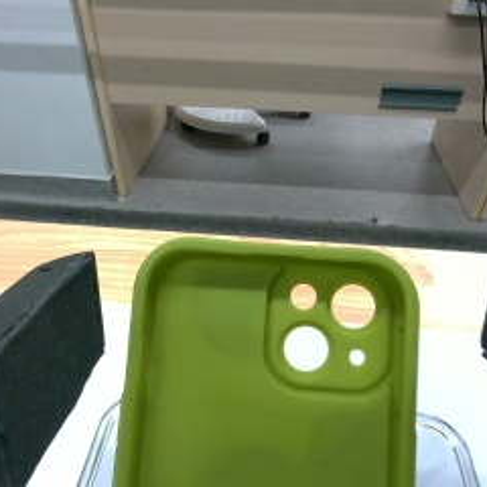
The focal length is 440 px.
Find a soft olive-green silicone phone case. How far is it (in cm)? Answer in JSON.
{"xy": [236, 421], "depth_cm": 12.0}
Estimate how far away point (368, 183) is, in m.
1.604
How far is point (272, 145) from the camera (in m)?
1.824
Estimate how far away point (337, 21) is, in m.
1.088
